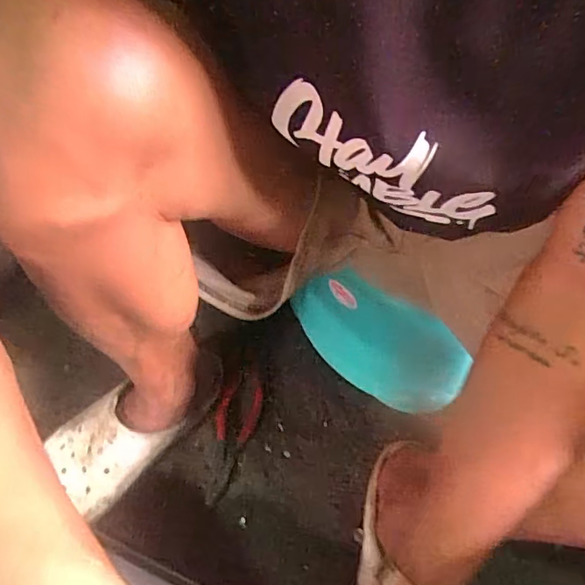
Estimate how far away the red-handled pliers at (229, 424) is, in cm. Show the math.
Edge pixels: (254, 367), (208, 504)
Real span across the view ≈ 18.0 cm
Span in the image = √((254 - 208)² + (504 - 367)²) = 145 px
Focal length ≈ 510 px
Distance from the camera = focal length · real span / span in the image = 510 · 18.0 / 145 = 63.3 cm
